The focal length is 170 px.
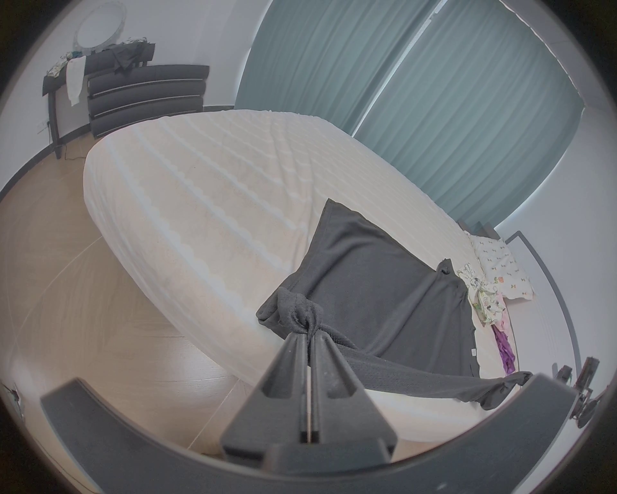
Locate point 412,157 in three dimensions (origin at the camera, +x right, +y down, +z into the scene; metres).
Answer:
(0.980, -0.838, 1.281)

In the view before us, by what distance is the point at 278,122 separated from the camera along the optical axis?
613mm

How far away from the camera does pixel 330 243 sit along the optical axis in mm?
279

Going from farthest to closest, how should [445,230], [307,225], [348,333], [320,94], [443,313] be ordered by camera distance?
1. [320,94]
2. [445,230]
3. [443,313]
4. [307,225]
5. [348,333]

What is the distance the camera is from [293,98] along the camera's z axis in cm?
136.6

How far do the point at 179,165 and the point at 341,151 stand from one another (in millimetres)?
674

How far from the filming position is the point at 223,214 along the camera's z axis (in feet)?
0.762

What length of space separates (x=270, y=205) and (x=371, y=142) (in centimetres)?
157.2

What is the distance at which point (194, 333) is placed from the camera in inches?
8.00

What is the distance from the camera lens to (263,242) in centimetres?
23.6

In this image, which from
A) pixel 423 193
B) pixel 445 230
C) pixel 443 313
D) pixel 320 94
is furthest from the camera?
pixel 320 94

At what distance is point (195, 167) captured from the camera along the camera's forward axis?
0.263 meters

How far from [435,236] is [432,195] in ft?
3.737

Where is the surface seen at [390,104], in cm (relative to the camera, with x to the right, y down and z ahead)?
(72.6, -125.1, 108.3)

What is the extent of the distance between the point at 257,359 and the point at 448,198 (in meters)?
1.979

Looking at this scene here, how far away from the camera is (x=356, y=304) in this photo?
0.236 m

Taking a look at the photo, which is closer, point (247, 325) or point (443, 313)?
point (247, 325)

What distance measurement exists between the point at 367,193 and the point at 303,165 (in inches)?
9.17

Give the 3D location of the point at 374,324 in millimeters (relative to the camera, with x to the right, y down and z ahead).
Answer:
(100, 117, 226)

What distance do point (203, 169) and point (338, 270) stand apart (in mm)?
309

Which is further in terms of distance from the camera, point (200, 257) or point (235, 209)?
point (235, 209)

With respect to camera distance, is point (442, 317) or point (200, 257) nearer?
point (200, 257)

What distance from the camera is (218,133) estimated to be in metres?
0.374
